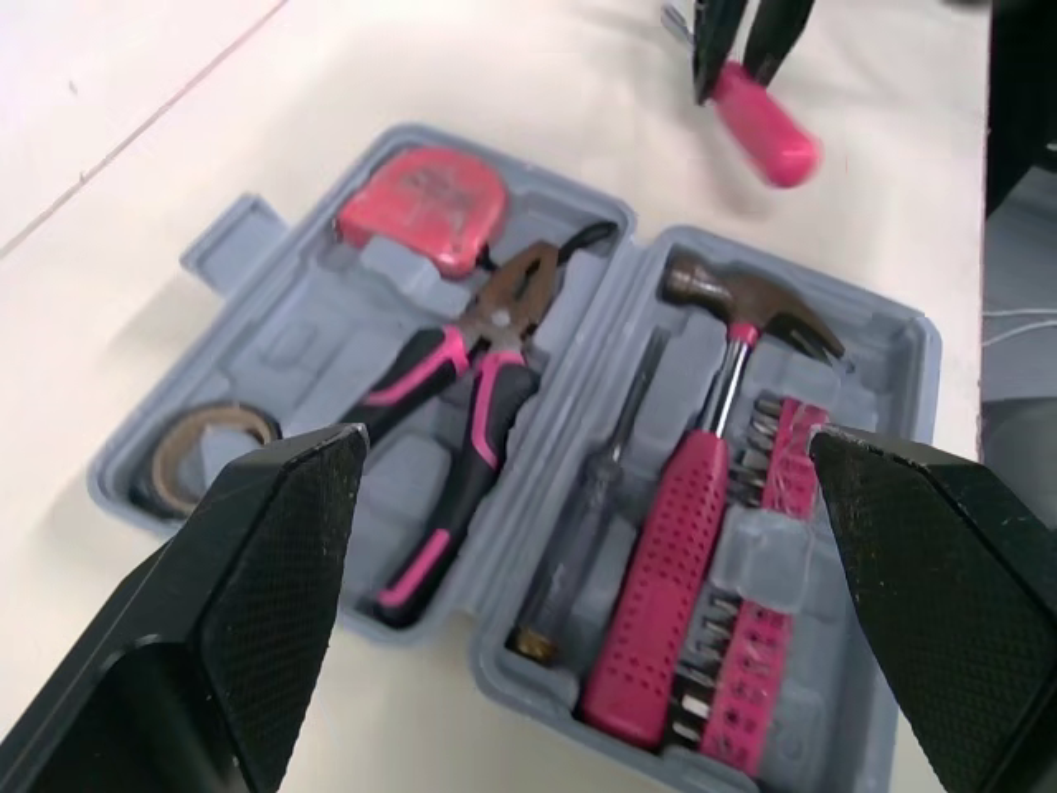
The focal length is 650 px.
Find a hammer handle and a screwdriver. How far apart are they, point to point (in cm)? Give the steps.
Hammer handle: pixel (630, 684), depth ≈ 18.3 cm
Screwdriver: pixel (588, 508), depth ≈ 21.3 cm
Offset in the image plane ≈ 4.6 cm
Depth offset = 21.3 - 18.3 = 3.0 cm
Distance = sqrt(offset in the image plane^2 + depth offset^2) = sqrt(4.6^2 + 3.0^2) = 5.5 cm
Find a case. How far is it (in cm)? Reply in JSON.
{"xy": [321, 309], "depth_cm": 24.6}
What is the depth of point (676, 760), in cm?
17.2
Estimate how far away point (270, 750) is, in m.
0.067
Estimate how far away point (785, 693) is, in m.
0.195
